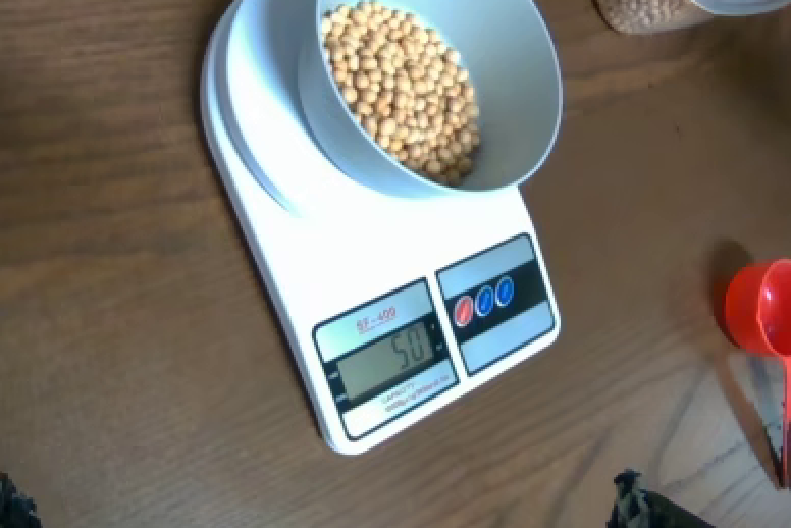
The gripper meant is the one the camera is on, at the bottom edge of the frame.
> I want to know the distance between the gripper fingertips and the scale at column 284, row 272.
approx. 200 mm
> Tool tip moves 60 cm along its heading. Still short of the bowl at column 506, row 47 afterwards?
no
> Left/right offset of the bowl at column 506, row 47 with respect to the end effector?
right 84 mm
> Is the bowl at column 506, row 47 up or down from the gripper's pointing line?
up
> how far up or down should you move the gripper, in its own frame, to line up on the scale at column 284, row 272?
down 48 mm
